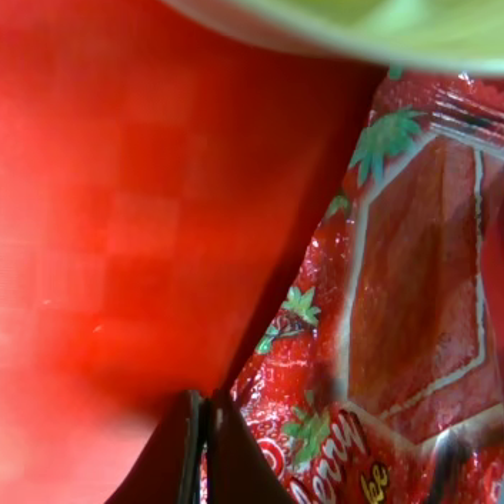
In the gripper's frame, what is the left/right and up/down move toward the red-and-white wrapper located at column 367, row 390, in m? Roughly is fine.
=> 0.03 m right / 0.00 m up
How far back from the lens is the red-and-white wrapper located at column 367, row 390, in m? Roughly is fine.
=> approximately 0.10 m
